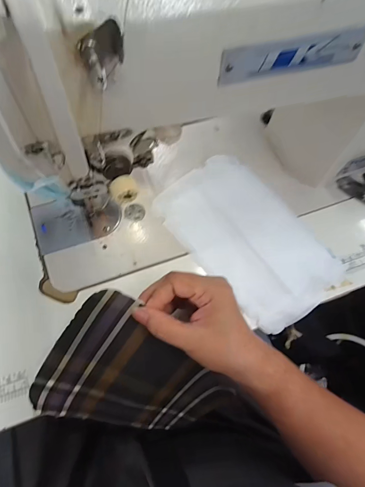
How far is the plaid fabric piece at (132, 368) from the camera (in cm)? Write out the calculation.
Endpoints: (81, 305), (207, 414)
True span: about 17.1 cm
Apparent span = sqrt((207 - 81)^2 + (414 - 305)^2) = 167 px
Focal length: about 290 px
Depth = focal length * true span / apparent span = 290 * 17.1 / 167 = 29.7 cm
